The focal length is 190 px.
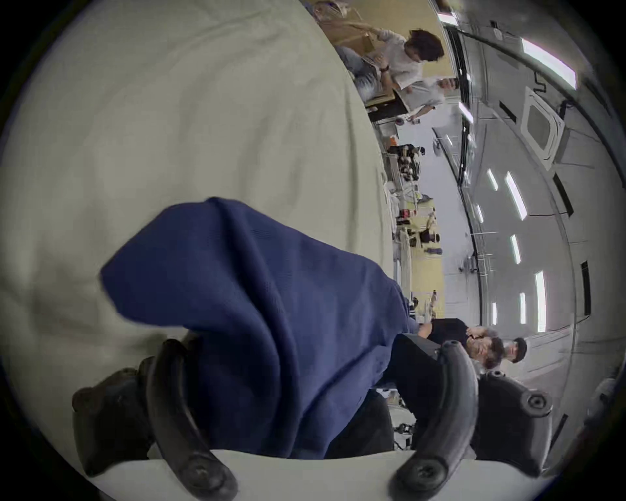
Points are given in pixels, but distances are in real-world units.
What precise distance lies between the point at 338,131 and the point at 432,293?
532.1cm

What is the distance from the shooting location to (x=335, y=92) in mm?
334

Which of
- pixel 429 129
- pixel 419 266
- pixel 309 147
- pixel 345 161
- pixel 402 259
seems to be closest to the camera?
pixel 309 147

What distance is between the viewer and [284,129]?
0.159 metres

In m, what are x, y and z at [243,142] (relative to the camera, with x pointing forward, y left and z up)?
(0.115, 0.051, 0.080)

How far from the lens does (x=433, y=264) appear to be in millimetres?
4571

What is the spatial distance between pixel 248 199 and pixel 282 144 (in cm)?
7.6

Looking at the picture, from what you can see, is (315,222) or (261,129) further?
(315,222)

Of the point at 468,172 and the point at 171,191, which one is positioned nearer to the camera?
the point at 171,191

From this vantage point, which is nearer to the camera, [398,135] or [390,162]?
[390,162]

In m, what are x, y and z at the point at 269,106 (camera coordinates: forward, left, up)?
(0.138, 0.042, 0.138)

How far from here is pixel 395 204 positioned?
114.3 centimetres

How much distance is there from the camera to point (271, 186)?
0.142m

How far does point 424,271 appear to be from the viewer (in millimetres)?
4565

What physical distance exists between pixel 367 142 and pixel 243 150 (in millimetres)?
662

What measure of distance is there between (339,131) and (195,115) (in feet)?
1.000

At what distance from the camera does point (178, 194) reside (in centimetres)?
7.6

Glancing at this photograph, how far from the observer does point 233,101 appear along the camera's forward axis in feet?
0.339

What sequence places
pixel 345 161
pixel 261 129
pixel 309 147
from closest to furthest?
pixel 261 129
pixel 309 147
pixel 345 161

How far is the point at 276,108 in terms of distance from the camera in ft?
0.485

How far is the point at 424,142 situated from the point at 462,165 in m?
2.353

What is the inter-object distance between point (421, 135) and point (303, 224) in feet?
30.177

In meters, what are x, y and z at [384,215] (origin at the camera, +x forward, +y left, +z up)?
(0.731, -0.299, 0.152)
